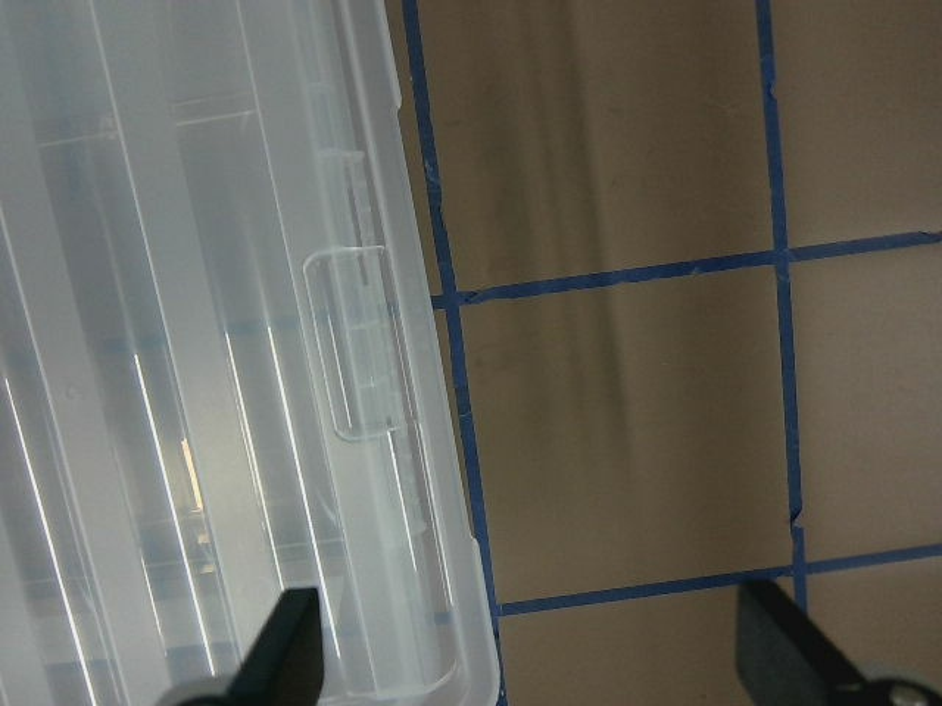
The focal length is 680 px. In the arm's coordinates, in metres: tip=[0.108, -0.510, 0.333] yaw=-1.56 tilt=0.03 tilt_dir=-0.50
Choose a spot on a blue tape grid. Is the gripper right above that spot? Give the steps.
Blue tape grid: pixel (780, 258)
Going straight down, the gripper lands at: (484, 394)
Error right in the picture ≈ 0.214 m
Error up in the picture ≈ 0.095 m
Picture right, in the arm's axes = (cos(yaw), sin(yaw)) = (cos(-1.56), sin(-1.56)) = (0.011, -1.000)
Picture up, in the arm's axes = (-sin(yaw), cos(yaw)) = (1.000, 0.011)
Move = error right × picture right + error up × picture up = 0.214 × (0.011, -1.000) + 0.095 × (1.000, 0.011) = (0.097, -0.213) m
Goal = tip + move = (0.108, -0.510) + (0.097, -0.213) = (0.205, -0.723) m
Distance to move = √(0.097² + (-0.213)²) = 0.234 m
Lined up (within 0.02 m)? 0.234 ≥ 0.02, so no
